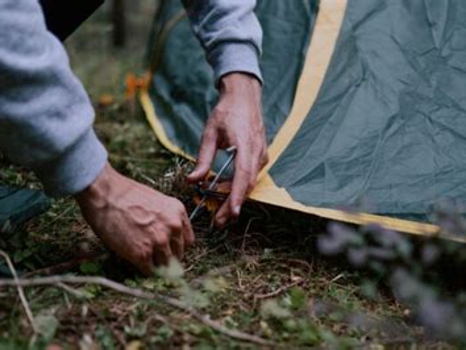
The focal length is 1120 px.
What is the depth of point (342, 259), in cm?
135.0
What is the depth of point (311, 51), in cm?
163.9
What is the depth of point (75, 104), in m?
1.140
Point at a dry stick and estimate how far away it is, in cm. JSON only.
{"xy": [11, 269], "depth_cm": 115.7}
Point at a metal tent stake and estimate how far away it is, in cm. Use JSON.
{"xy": [215, 182], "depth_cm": 138.6}
